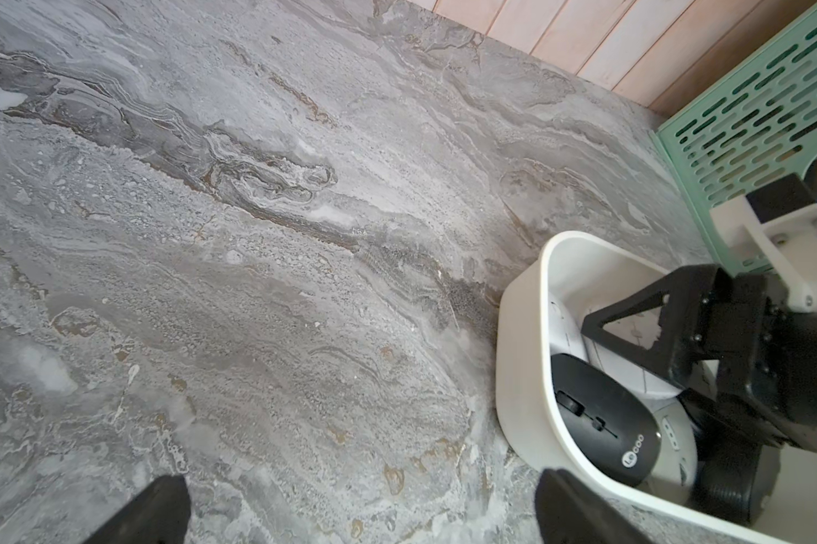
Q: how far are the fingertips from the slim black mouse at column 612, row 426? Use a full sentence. The separation between the fingertips and the slim black mouse at column 612, row 426 measures 19.2 cm.
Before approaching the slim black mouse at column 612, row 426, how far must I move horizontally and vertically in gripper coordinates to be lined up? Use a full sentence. To center the slim black mouse at column 612, row 426 on the tool axis, the gripper moves 14.6 cm right and 8.3 cm down.
